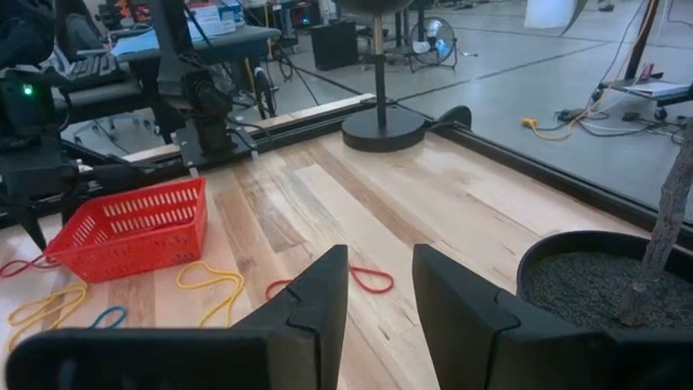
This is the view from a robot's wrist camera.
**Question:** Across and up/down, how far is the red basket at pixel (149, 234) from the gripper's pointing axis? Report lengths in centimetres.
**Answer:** To line the gripper up with the red basket at pixel (149, 234) in its own frame, it should move 22.2 cm left and 11.1 cm down.

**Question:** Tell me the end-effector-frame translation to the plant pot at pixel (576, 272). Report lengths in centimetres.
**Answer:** In the end effector's own frame, reaching the plant pot at pixel (576, 272) takes a move of 13.8 cm right, 7.0 cm down and 10.1 cm forward.

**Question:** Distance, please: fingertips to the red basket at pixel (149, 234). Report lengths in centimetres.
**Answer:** The distance separating the red basket at pixel (149, 234) from the fingertips is 34.3 cm.

